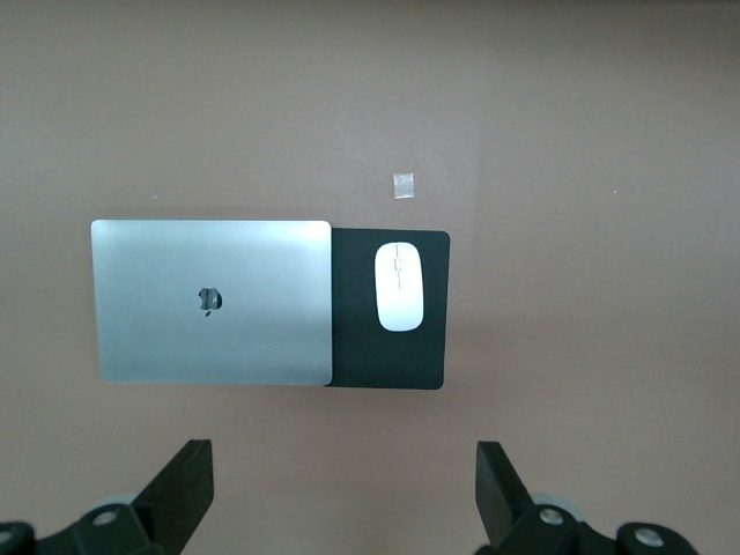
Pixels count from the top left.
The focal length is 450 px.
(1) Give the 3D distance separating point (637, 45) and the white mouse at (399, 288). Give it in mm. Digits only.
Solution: 411
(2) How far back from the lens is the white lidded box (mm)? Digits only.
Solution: No white lidded box visible.
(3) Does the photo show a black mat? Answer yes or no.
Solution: Yes.
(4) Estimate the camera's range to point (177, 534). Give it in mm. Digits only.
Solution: 126
